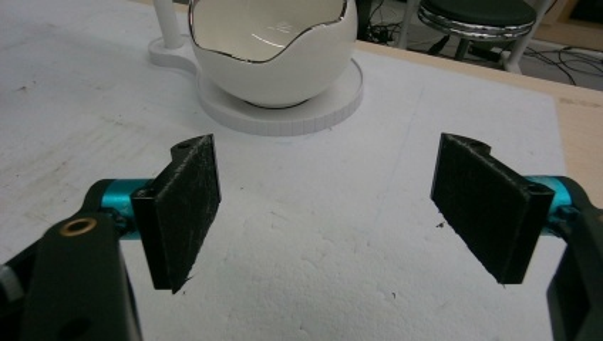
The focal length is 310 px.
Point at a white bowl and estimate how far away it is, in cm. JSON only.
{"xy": [293, 67], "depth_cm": 21.6}
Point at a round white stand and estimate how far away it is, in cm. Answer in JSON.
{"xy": [313, 117], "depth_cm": 26.1}
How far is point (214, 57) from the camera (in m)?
0.221
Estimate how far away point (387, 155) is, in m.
0.248
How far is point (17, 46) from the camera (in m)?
0.381
